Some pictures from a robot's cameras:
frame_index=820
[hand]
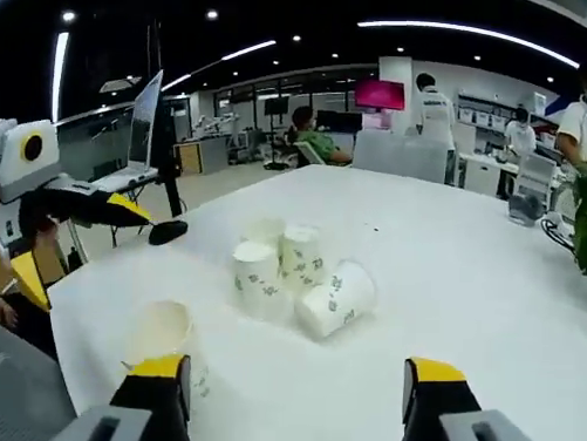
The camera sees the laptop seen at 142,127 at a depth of 53.0 cm.
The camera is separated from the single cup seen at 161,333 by 18.2 cm.
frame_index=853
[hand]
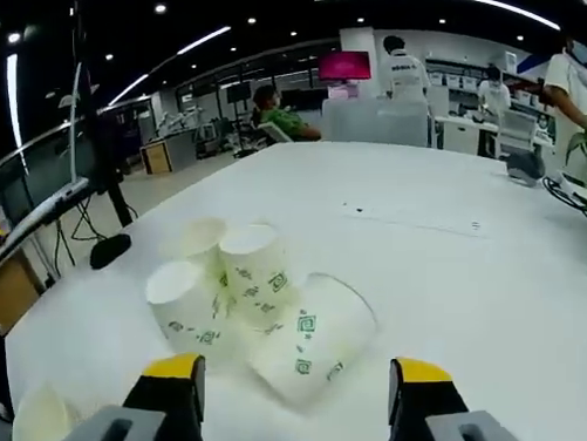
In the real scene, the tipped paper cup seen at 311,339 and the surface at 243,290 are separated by 8.3 cm, point to point.
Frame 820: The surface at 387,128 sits 278.2 cm from the camera.
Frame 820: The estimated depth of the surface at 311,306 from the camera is 24.5 cm.
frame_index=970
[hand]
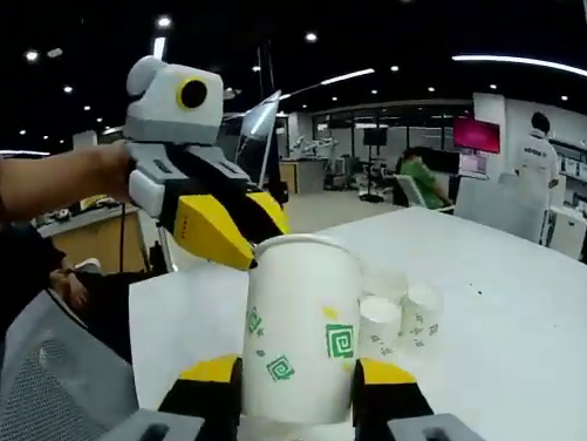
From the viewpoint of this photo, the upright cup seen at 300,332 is 9.0 cm away.
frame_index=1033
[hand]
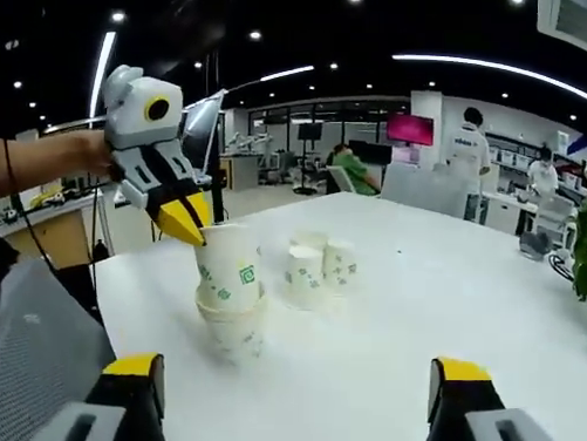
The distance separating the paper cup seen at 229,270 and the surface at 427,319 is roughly 31.6 cm.
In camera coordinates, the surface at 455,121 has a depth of 387.8 cm.
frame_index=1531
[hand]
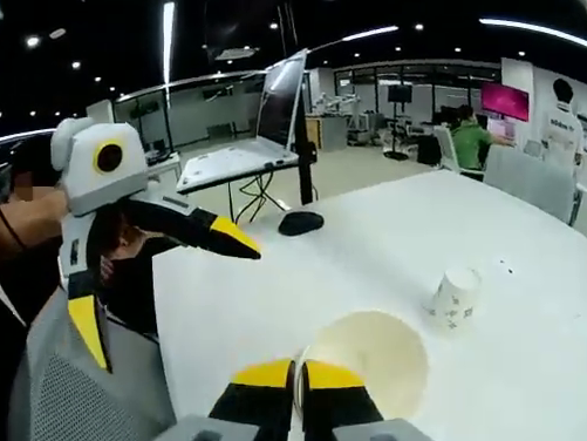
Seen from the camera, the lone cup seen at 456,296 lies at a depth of 23.8 cm.
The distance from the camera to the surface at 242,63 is 502.4 cm.
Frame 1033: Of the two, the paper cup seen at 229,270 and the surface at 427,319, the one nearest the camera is the paper cup seen at 229,270.
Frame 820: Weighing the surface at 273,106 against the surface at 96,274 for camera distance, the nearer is the surface at 96,274.
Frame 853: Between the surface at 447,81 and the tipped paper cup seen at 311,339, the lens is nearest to the tipped paper cup seen at 311,339.
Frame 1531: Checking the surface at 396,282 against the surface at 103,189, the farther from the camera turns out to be the surface at 396,282.
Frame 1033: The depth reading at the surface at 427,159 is 420.8 cm.
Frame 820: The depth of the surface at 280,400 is 19.0 cm.
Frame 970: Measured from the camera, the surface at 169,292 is 45.4 cm away.
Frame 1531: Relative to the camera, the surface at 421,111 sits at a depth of 430.5 cm.
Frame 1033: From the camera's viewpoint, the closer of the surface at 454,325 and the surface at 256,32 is the surface at 454,325.
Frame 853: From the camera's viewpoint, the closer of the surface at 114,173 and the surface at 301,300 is the surface at 301,300.
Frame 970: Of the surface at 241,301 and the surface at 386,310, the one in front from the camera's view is the surface at 386,310.
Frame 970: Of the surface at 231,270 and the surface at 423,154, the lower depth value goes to the surface at 231,270.
